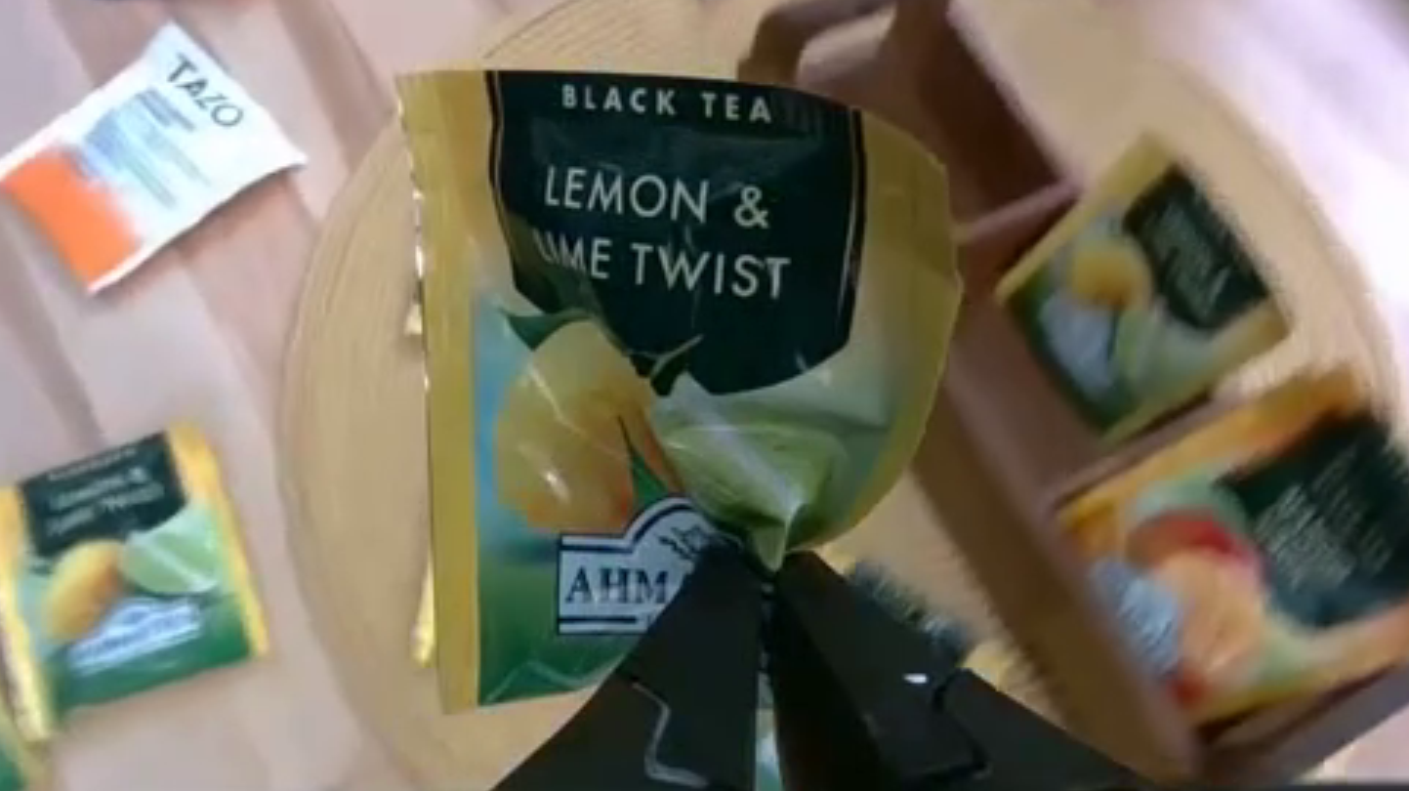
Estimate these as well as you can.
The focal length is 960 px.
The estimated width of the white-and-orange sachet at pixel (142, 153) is 8.2 cm.
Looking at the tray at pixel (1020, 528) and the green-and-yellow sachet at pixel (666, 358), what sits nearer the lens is the green-and-yellow sachet.
